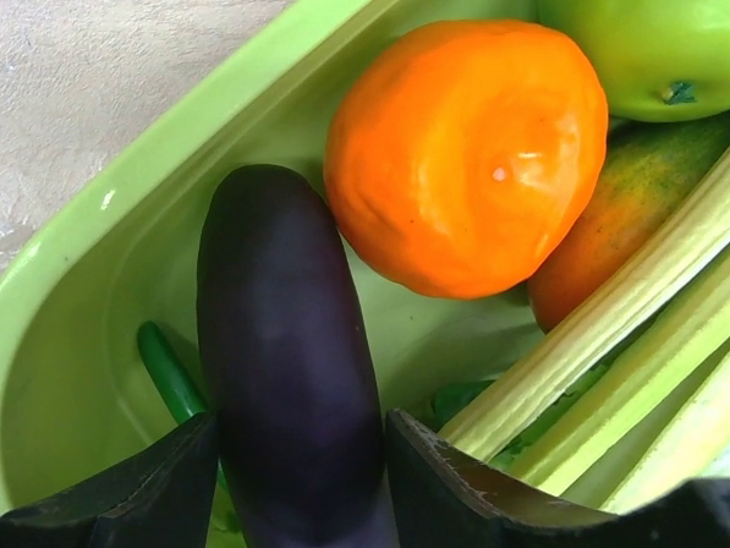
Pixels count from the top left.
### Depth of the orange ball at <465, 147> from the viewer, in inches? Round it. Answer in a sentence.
The estimated depth of the orange ball at <465, 147> from the camera is 5in.

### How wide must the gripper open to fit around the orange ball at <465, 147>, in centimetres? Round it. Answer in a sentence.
The span of the orange ball at <465, 147> from edge to edge is 7cm.

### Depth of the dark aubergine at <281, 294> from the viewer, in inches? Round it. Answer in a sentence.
Measured from the camera, the dark aubergine at <281, 294> is 5in away.

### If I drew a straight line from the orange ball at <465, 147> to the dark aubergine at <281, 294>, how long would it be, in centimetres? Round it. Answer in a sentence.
The vector from the orange ball at <465, 147> to the dark aubergine at <281, 294> has a length of 6cm.

